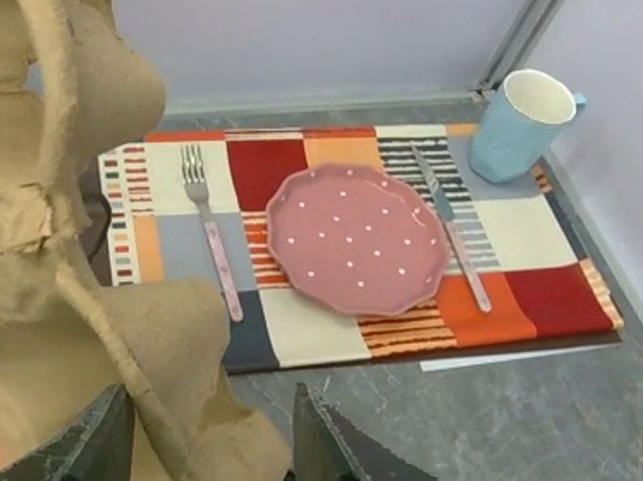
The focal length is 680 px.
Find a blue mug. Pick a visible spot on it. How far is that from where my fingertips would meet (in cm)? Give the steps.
Where the fingertips would meet: pixel (213, 404), depth ≈ 14.9 cm
Blue mug: pixel (532, 107), depth ≈ 74.2 cm
Forward = object depth - fingertip depth = 74.2 - 14.9 = 59.3 cm
Right of the fingertips ≈ 34.7 cm
Down from the fingertips ≈ -24.7 cm
Straight-line distance = √(forward² + right² + down²) = √(59.3² + 34.7² + (-24.7)²) = 73.0 cm
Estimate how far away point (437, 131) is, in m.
0.82
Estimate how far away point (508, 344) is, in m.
0.68
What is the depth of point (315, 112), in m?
0.83
